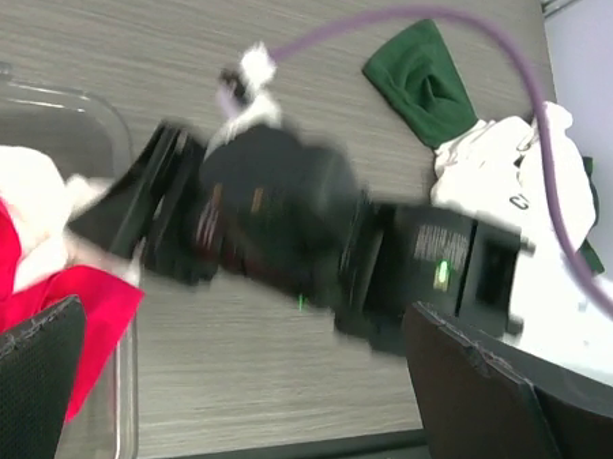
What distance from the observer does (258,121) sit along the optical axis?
0.866 feet

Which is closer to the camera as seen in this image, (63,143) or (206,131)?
(63,143)

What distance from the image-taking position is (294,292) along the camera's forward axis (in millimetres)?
307

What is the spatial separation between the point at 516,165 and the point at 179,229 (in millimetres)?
633

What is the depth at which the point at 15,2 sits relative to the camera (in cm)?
47.3

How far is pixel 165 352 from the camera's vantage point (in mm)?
481

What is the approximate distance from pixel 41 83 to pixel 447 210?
386mm

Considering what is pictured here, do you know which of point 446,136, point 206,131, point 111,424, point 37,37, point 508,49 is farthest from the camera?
point 508,49

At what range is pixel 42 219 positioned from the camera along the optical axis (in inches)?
15.51

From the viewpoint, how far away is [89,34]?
0.507 m

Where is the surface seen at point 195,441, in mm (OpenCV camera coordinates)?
(-102, 195, 478)

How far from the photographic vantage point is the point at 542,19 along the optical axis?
39.35 inches

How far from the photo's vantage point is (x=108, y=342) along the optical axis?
0.392 meters

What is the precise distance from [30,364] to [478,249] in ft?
0.741

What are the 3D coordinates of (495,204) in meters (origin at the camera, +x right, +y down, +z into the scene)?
(0.249, -0.032, 0.735)

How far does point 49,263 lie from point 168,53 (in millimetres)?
270

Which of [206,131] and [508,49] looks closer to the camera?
[206,131]

